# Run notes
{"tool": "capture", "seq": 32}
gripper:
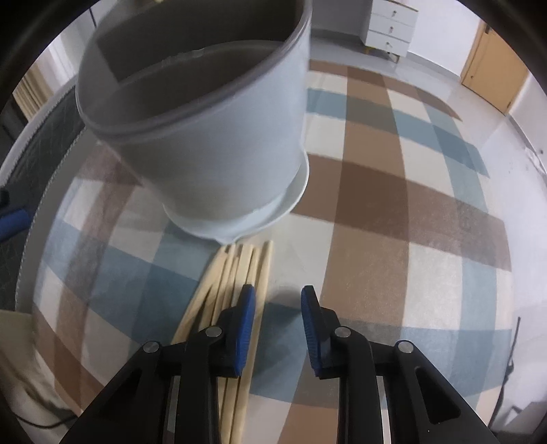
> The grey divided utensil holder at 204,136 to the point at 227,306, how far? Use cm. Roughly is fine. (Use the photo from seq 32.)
10 centimetres.
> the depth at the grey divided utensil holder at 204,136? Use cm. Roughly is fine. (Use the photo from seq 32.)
6 centimetres.
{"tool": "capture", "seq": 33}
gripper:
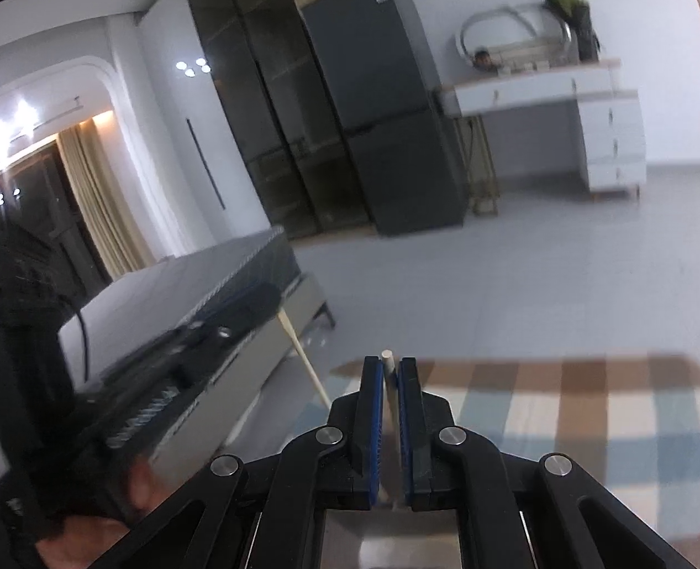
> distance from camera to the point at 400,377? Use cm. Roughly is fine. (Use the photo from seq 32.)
6 centimetres.
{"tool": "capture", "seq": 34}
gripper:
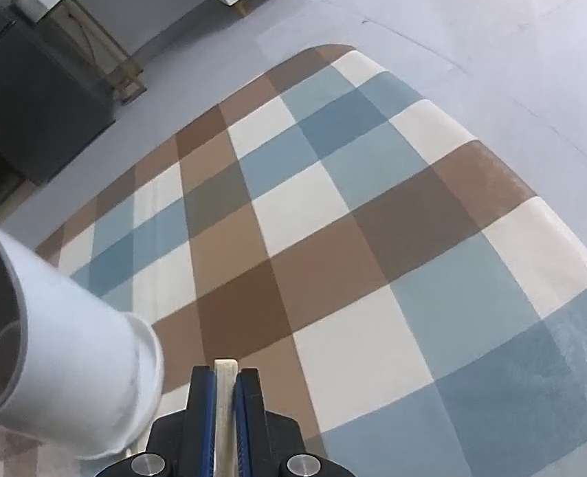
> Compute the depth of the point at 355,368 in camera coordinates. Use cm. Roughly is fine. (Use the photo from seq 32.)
6 centimetres.
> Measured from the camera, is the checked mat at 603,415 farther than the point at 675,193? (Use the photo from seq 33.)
No.
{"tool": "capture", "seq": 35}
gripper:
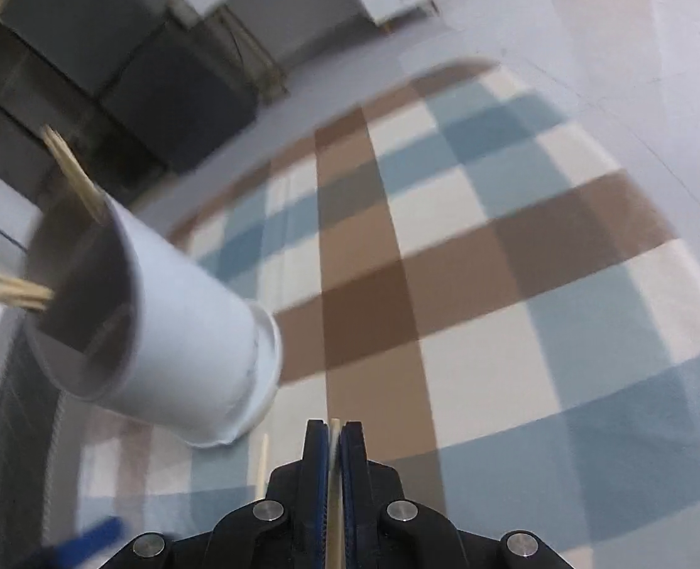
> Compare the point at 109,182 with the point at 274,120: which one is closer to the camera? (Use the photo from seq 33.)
The point at 274,120.
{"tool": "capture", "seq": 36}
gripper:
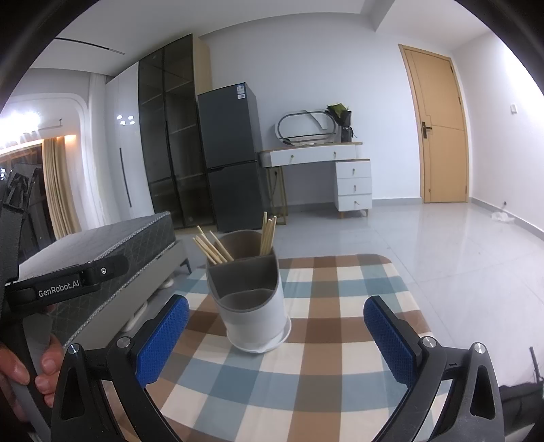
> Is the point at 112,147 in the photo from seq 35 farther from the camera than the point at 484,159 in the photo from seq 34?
Yes.
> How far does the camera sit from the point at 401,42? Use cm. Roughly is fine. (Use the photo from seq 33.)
128 centimetres.
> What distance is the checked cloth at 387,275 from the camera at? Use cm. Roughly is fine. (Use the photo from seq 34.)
24 centimetres.
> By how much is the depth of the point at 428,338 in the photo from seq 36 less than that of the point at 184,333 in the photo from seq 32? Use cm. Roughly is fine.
5 centimetres.
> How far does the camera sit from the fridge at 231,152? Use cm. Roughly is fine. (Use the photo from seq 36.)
174 centimetres.
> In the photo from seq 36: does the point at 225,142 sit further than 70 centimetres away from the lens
Yes.
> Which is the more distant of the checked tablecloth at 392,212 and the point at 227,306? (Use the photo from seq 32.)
The checked tablecloth at 392,212.
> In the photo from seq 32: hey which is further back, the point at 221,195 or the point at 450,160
The point at 450,160.
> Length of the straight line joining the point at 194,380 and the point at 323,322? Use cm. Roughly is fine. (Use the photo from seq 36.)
25 centimetres.
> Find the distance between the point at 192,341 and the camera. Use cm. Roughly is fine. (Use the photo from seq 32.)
7 centimetres.
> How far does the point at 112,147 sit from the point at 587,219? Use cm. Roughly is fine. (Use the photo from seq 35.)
210 centimetres.
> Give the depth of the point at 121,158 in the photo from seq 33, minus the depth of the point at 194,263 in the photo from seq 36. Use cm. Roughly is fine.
169 centimetres.
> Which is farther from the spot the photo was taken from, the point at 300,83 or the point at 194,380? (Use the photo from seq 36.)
The point at 300,83.
